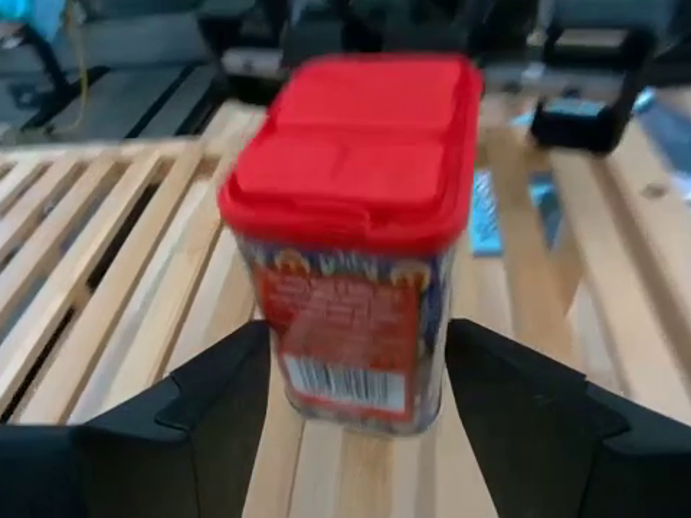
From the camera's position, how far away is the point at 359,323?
0.298 ft

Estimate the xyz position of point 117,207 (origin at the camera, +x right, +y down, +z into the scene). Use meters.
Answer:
(-0.120, -0.027, 0.235)

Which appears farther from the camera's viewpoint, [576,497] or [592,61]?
[592,61]

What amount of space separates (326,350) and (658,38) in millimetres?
141

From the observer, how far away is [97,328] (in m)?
0.183

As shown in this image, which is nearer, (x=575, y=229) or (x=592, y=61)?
(x=592, y=61)

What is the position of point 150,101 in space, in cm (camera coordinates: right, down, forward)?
(-105.2, -85.0, 243.1)

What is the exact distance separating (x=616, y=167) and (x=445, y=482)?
0.160 metres

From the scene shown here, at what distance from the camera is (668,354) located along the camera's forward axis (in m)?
0.153

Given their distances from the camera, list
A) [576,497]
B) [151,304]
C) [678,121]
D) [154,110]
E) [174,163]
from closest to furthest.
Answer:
[576,497]
[151,304]
[174,163]
[678,121]
[154,110]

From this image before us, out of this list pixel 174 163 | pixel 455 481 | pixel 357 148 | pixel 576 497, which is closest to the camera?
pixel 576 497

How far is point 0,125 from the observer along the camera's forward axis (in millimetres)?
2414

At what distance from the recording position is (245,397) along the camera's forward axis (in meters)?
0.082

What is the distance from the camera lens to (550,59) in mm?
168

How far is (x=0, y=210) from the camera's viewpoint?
241 millimetres

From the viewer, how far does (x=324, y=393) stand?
0.376ft

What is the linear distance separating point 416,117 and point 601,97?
11.3cm

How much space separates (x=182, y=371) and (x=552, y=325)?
12.9 centimetres

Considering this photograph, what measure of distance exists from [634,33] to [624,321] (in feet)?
0.298

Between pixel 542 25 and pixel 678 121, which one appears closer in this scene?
pixel 542 25

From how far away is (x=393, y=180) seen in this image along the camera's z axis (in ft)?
0.253

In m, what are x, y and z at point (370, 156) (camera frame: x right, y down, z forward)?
(0.004, -0.018, 0.082)
